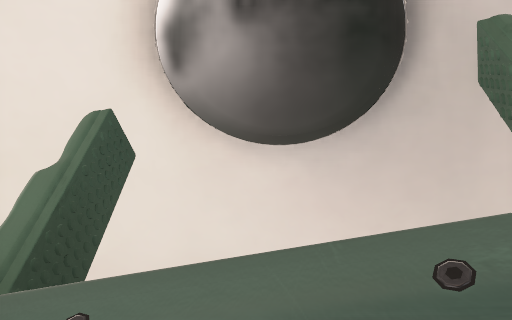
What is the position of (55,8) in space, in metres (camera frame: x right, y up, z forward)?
(-0.077, 0.058, 0.187)

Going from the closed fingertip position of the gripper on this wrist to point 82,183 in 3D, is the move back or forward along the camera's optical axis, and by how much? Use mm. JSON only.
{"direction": "back", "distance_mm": 20}

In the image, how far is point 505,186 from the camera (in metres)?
0.230

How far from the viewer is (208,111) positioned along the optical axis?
198 millimetres

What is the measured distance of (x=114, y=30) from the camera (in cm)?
19.2

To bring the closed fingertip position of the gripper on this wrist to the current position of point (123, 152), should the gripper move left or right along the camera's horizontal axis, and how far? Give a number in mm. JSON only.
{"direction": "left", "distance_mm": 52}

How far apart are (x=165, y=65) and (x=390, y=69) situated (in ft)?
0.280

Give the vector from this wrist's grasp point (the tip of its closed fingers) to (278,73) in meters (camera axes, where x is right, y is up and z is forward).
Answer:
(-0.001, 0.013, 0.035)

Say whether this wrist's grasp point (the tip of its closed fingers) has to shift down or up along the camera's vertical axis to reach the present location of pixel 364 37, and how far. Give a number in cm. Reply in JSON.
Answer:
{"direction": "up", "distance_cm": 2.4}

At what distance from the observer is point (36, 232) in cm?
11.2

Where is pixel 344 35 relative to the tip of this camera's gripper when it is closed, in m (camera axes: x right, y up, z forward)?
(0.022, 0.025, 0.025)

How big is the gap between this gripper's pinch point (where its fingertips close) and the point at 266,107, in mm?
45

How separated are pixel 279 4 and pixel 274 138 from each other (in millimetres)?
57

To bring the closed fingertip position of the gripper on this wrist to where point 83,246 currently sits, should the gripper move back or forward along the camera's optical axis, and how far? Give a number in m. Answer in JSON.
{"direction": "back", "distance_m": 0.025}

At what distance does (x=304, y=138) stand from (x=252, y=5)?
60 millimetres

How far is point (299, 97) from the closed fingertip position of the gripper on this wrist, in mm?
42

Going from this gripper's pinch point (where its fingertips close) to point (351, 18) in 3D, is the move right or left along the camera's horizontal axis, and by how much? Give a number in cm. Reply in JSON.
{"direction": "right", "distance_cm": 2.4}

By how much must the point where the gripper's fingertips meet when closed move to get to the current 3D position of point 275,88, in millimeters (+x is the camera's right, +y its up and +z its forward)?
(-2, 8, 39)

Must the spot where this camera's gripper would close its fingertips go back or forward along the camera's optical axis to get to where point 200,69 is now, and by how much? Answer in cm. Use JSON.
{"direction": "forward", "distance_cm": 3.6}

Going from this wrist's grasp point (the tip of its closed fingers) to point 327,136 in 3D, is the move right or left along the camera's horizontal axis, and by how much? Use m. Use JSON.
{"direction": "right", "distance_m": 0.022}
